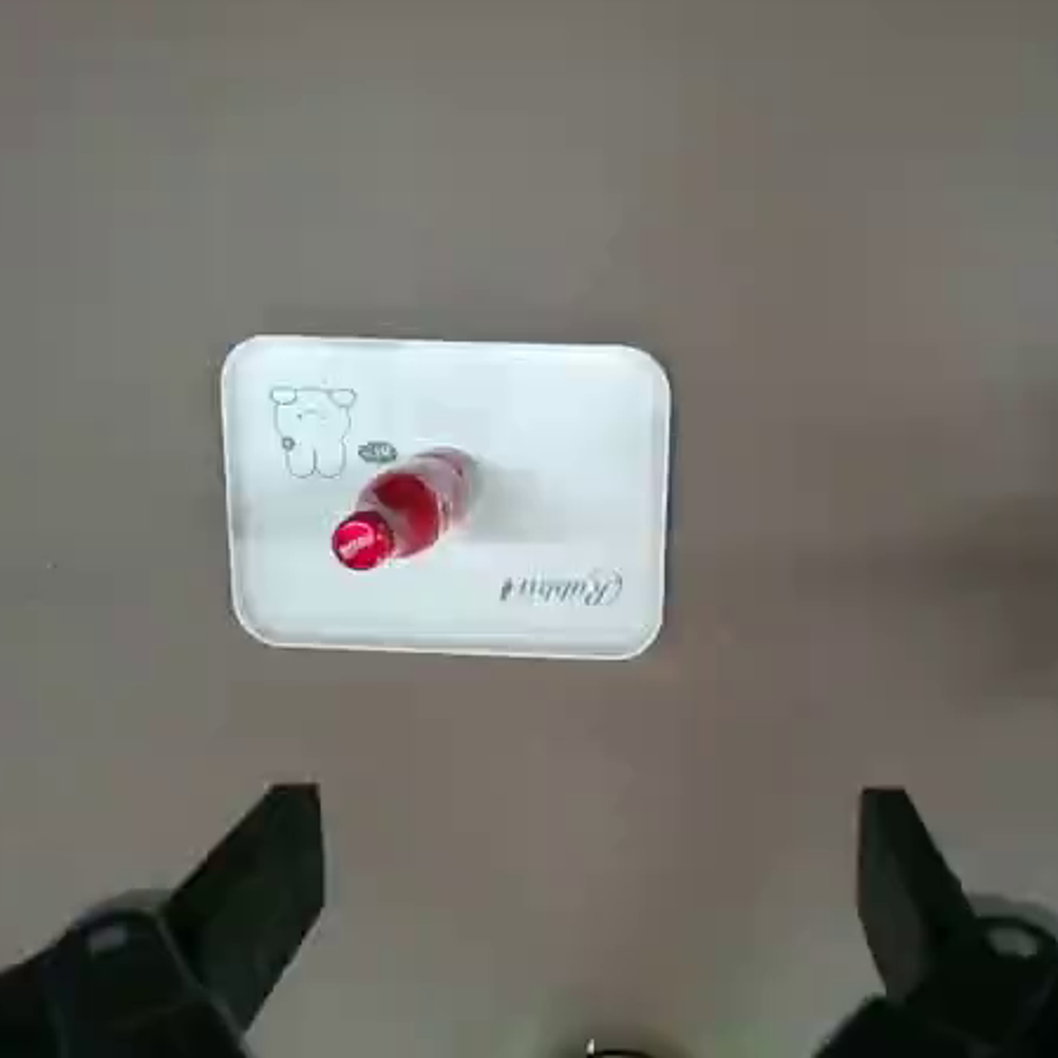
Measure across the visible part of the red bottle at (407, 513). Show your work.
Physical size ≈ 5.0 cm
Opposite edges: (382, 475), (429, 546)
Apparent size = √((429 - 382)² + (546 - 475)²) = 85 px
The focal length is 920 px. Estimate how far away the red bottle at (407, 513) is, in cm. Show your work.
Depth = focal length · physical size / apparent size = 920 · 5.0 / 85 = 54.1 cm
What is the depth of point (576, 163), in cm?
60.2
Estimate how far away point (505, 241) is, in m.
0.612
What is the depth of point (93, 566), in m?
0.660
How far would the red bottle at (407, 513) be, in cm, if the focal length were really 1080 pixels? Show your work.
Depth = focal length · physical size / apparent size = 1080 · 5.0 / 85 = 63.5 cm
